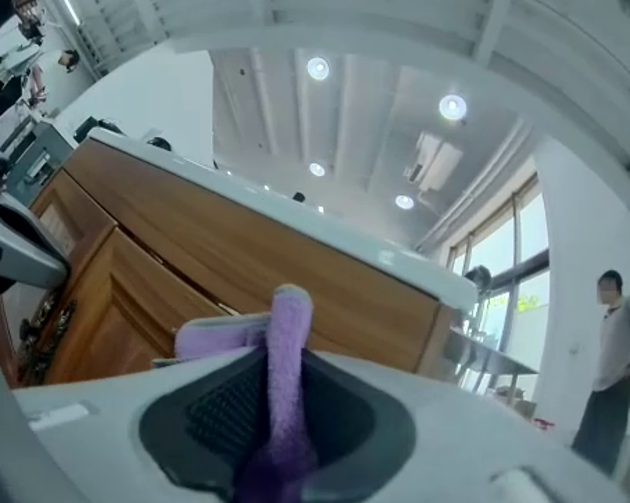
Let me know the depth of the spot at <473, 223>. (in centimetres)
The depth is 492 centimetres.

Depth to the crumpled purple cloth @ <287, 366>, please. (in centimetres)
It's roughly 9 centimetres from the lens.

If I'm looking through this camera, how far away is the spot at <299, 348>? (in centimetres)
Somewhere near 10 centimetres.

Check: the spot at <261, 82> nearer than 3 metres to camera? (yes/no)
No

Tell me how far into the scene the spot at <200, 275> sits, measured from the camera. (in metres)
The spot at <200, 275> sits about 0.14 metres away.

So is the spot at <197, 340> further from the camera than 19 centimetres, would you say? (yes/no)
No

